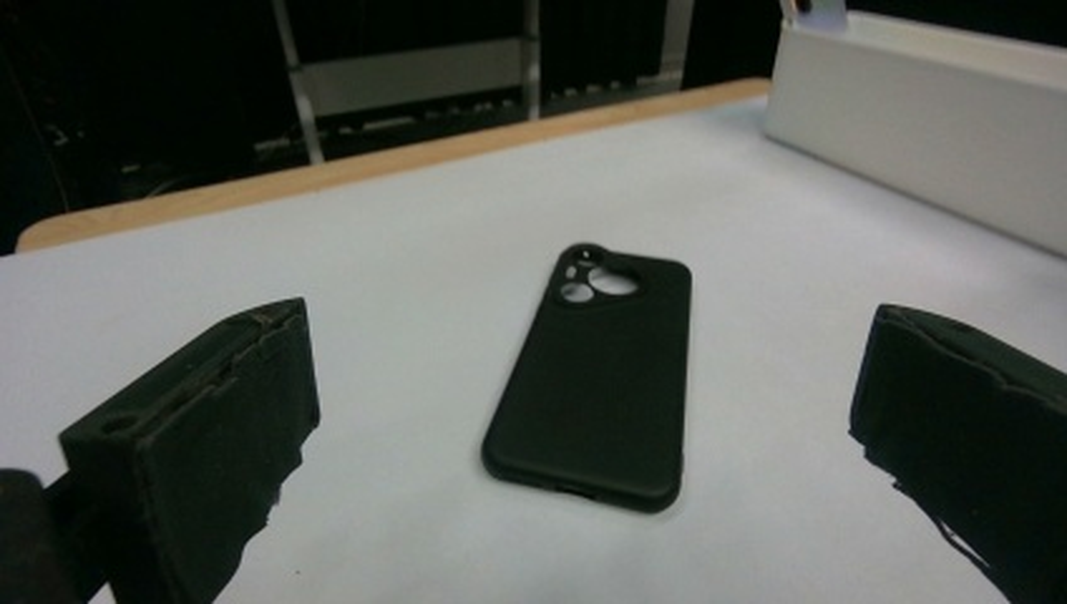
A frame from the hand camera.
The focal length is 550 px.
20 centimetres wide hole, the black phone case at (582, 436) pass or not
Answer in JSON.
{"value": true}
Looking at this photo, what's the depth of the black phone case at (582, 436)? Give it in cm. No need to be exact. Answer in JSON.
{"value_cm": 22}
